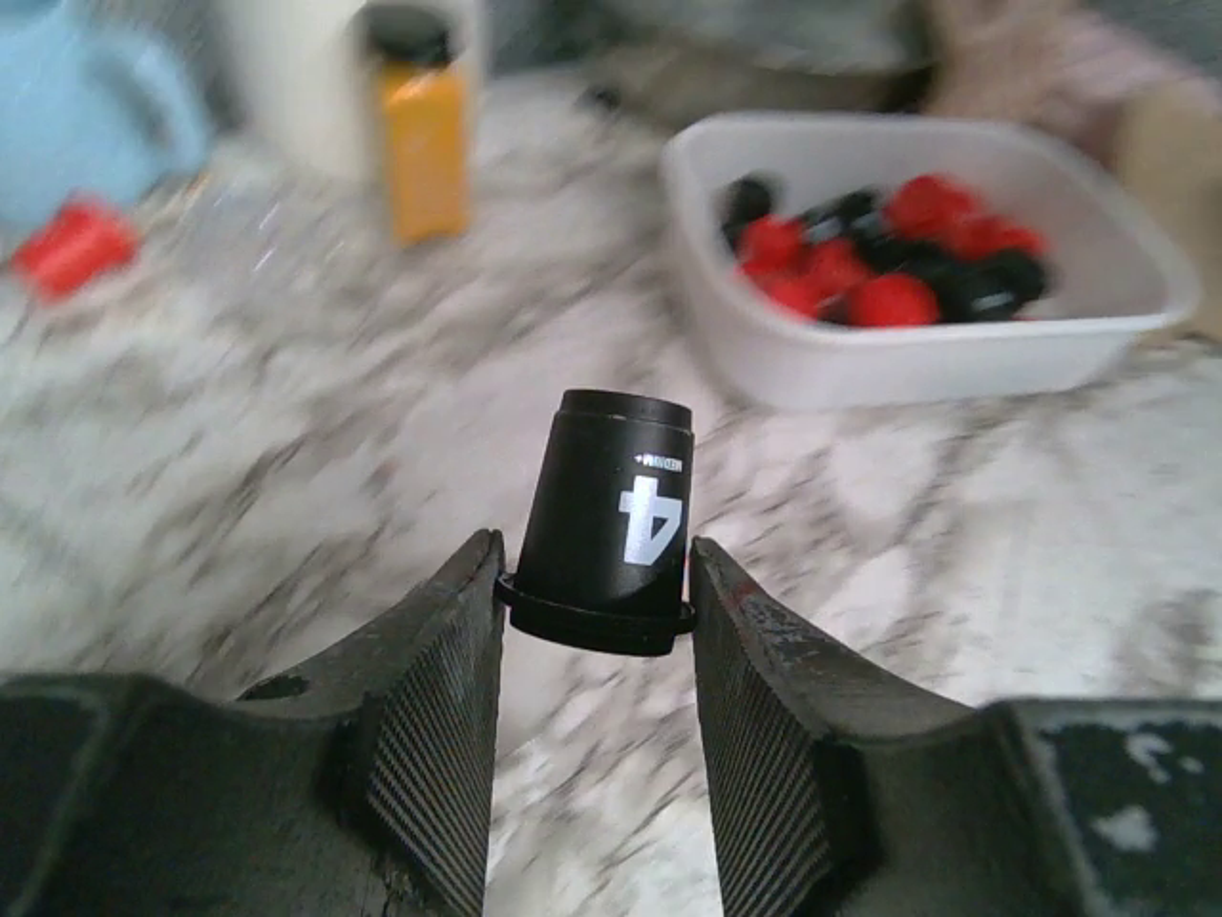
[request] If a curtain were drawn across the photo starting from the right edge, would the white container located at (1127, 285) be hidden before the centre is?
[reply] yes
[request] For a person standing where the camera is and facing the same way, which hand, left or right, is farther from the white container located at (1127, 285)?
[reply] left
